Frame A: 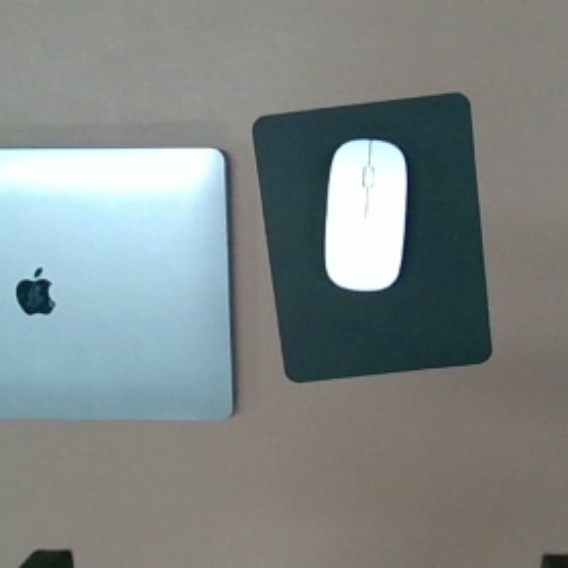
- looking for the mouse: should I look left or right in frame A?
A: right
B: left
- A
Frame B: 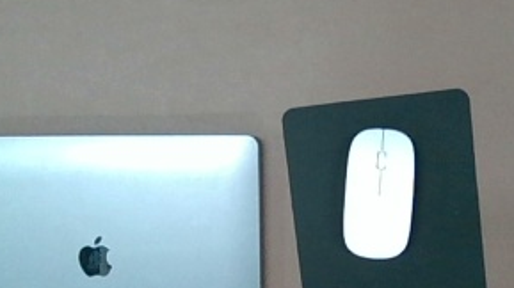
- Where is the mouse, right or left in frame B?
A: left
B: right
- B
